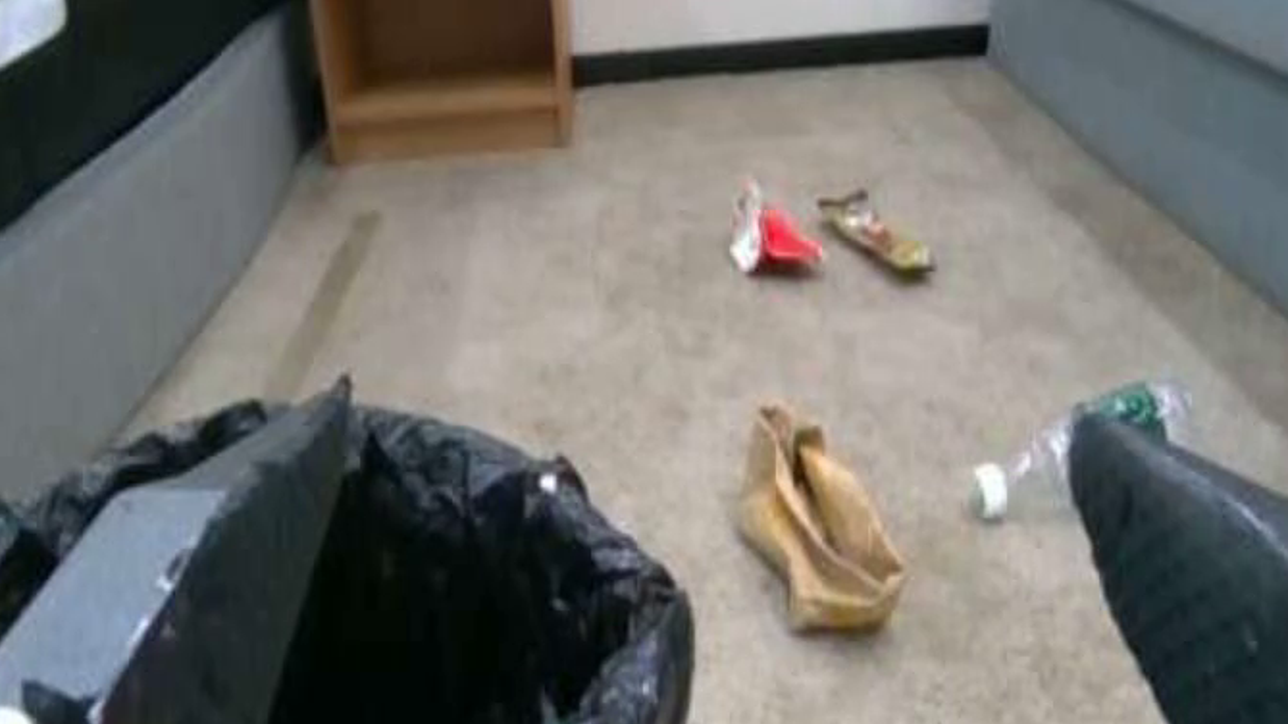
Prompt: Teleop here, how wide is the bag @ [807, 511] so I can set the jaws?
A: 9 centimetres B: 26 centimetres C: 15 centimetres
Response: A: 9 centimetres

